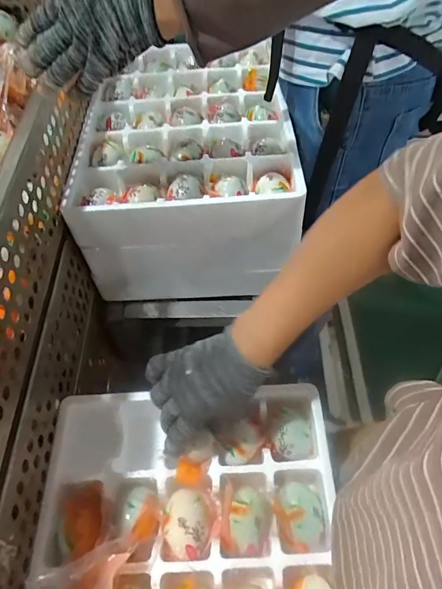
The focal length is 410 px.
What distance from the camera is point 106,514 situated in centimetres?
42.2

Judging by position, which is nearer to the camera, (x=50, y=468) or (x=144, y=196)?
(x=50, y=468)

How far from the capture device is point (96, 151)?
57.5 centimetres

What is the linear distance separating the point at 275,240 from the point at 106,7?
1.021 feet

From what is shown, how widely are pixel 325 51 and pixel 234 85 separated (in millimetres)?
219

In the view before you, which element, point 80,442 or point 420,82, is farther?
point 420,82

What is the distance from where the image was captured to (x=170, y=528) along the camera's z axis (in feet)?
1.329

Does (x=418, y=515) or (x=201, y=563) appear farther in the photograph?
(x=201, y=563)

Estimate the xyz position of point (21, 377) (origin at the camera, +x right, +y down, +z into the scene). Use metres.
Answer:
(-0.191, 0.079, 0.395)

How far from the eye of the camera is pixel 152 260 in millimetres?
565

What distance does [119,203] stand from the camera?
501mm

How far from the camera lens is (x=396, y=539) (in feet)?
0.749

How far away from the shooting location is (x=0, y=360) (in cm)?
36.3

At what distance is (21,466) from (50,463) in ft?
0.209

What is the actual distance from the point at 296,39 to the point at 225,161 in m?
0.174

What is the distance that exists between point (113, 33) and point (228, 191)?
0.205 meters

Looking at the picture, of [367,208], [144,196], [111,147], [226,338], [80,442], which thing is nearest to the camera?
[367,208]

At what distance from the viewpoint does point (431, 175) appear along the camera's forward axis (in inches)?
11.94

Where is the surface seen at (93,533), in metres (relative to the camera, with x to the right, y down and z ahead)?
(-0.128, 0.239, 0.412)

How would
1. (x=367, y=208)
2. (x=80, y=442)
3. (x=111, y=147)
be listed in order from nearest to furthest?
(x=367, y=208) → (x=80, y=442) → (x=111, y=147)

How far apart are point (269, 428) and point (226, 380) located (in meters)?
0.114

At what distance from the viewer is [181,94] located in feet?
2.175

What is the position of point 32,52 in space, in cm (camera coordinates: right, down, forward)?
(-18.3, -23.5, 40.0)
